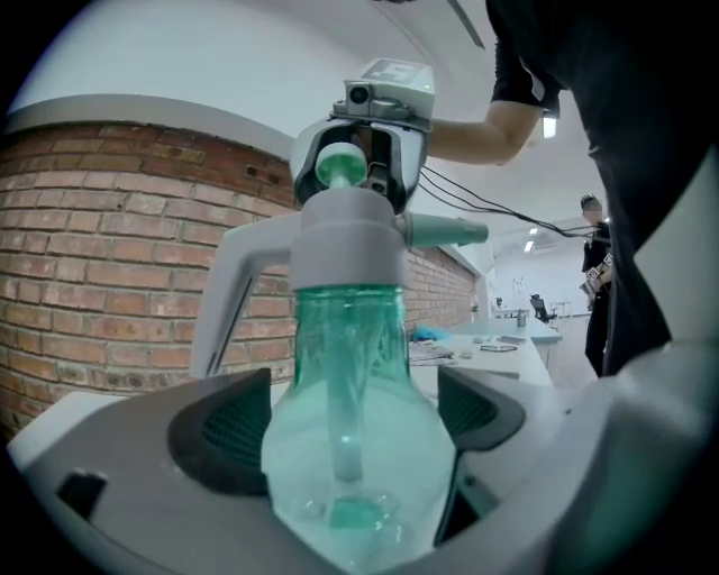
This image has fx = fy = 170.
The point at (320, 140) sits 121mm from the camera.
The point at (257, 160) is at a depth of 422mm.
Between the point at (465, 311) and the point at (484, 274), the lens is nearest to the point at (465, 311).
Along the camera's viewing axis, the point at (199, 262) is 317mm out.
